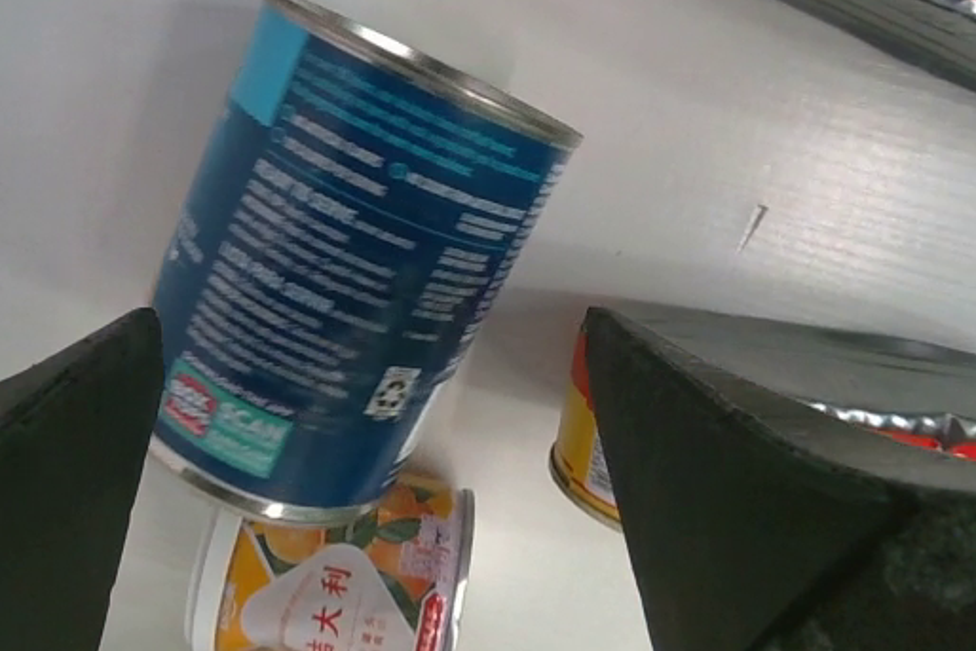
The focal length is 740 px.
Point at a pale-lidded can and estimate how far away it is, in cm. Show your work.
Pixel: (331, 608)
Edge pixels: (192, 582), (466, 582)
Size in the image = 466 - 192 = 274 px
Real size ≈ 7.5 cm
Depth = focal length * real size / size in the image = 740 * 7.5 / 274 = 20.3 cm
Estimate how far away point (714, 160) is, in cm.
22.0
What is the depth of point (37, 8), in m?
0.24
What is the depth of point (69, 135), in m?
0.25
